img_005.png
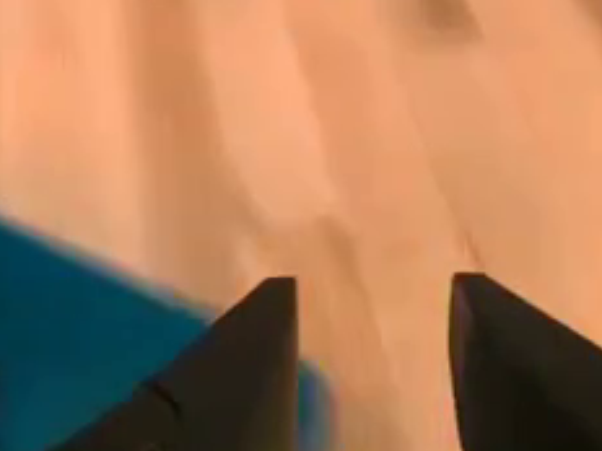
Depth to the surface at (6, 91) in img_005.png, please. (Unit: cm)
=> 41.6 cm.
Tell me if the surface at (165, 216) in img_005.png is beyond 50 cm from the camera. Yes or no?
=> No.
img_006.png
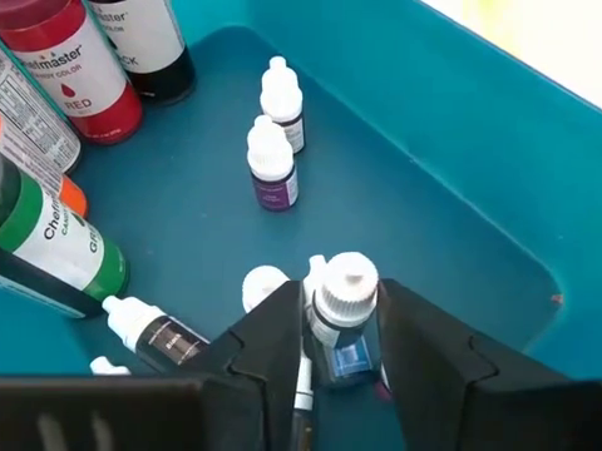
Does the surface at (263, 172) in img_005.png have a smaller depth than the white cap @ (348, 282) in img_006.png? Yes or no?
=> No.
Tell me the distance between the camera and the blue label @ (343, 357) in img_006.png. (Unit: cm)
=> 13.5 cm.
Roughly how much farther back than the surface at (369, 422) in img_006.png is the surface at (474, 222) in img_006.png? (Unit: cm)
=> 3.2 cm.
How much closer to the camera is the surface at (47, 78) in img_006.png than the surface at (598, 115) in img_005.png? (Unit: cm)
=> 19.7 cm.
